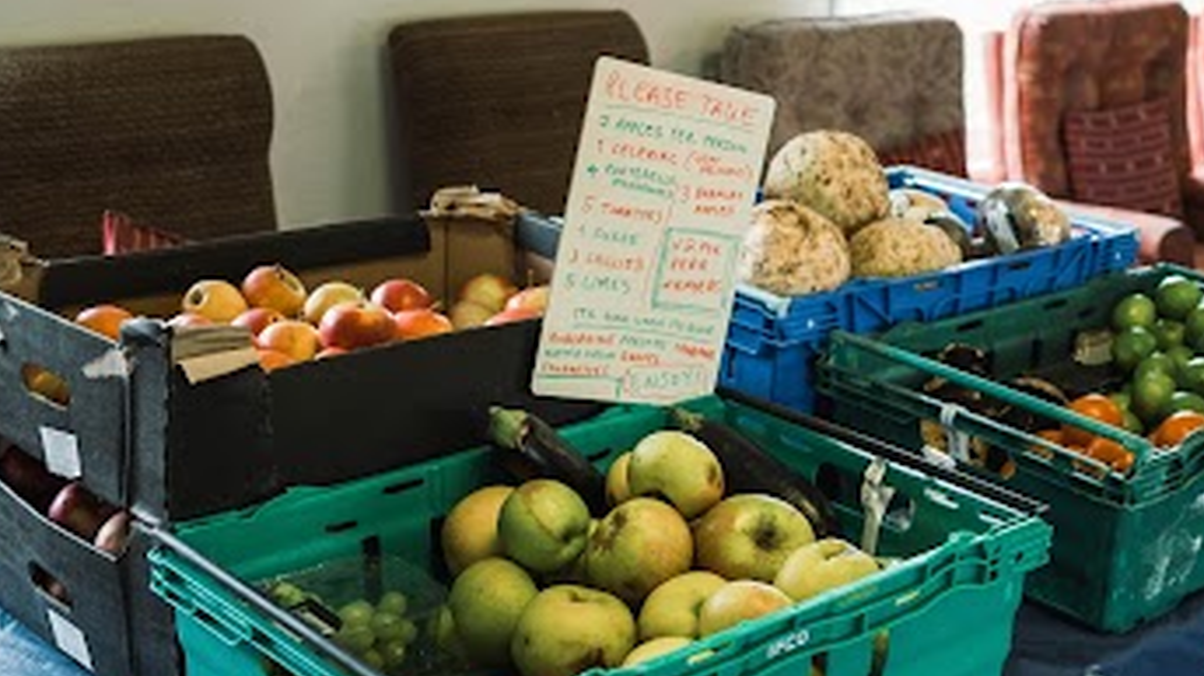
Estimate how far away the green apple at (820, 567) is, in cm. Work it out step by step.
Edges: (774, 585), (868, 553)
Real span ≈ 7.1 cm
Span in the image = √((868 − 774)² + (585 − 553)²) = 99 px
Focal length ≈ 1700 px
Distance from the camera = focal length × real span / span in the image = 1700 × 7.1 / 99 = 121.9 cm
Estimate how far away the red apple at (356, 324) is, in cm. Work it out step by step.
Edges: (318, 335), (394, 320)
Real span ≈ 6.5 cm
Span in the image = √((394 − 318)² + (335 − 320)²) = 77 px
Distance from the camera = focal length × real span / span in the image = 1700 × 6.5 / 77 = 143.5 cm
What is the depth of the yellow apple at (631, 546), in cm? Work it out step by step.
Edges: (588, 583), (682, 516)
Real span ≈ 8.5 cm
Span in the image = √((682 − 588)² + (583 − 516)²) = 115 px
Distance from the camera = focal length × real span / span in the image = 1700 × 8.5 / 115 = 125.7 cm
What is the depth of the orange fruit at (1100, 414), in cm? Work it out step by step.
Edges: (1074, 437), (1123, 412)
Real span ≈ 5.3 cm
Span in the image = √((1123 − 1074)² + (437 − 412)²) = 55 px
Distance from the camera = focal length × real span / span in the image = 1700 × 5.3 / 55 = 163.8 cm
